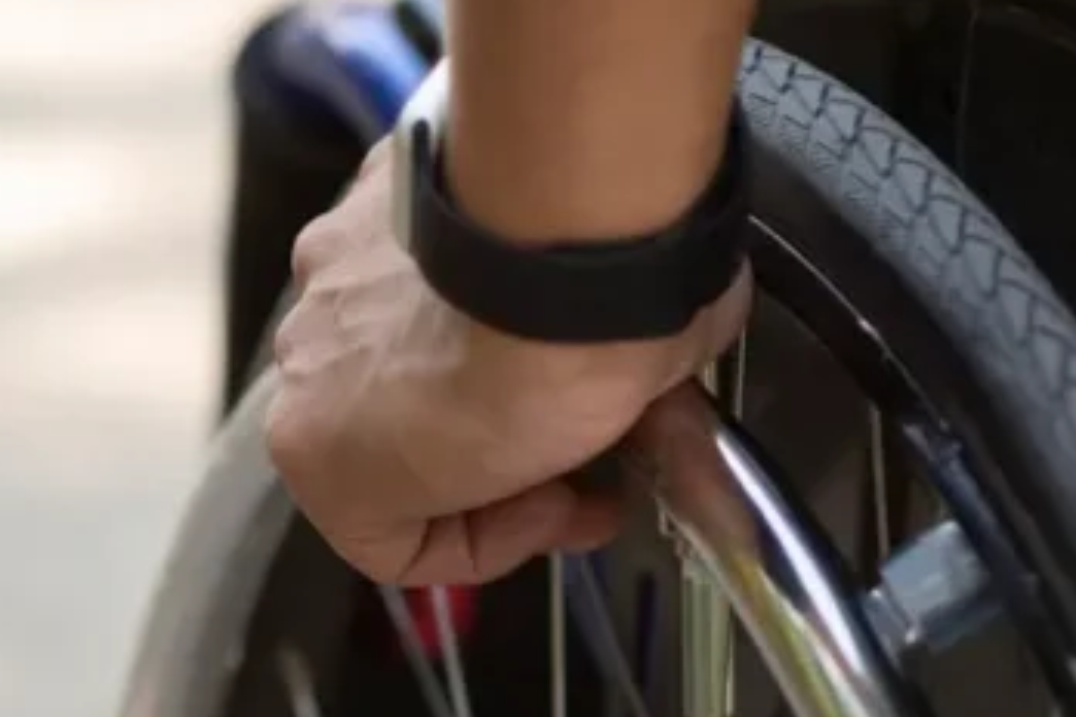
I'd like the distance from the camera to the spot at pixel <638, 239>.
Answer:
Approximately 1079 mm.
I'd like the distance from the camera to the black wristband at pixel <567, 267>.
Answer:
Approximately 1076 mm.
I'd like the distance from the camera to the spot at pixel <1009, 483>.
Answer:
Approximately 1069 mm.
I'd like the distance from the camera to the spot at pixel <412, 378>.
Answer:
Approximately 1115 mm.
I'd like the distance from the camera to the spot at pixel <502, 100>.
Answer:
Approximately 1063 mm.
